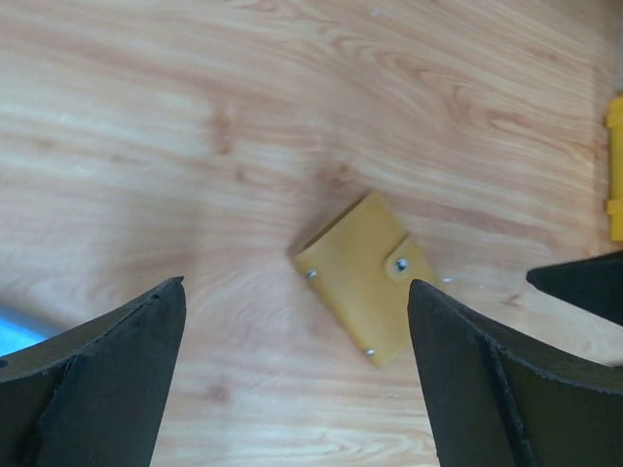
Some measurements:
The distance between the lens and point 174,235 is 0.259 m.
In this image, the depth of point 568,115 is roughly 0.418 m.
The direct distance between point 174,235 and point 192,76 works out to 0.104 m.
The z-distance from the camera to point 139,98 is 0.256 m.
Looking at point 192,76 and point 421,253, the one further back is point 421,253.
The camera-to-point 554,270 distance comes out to 0.265 m.
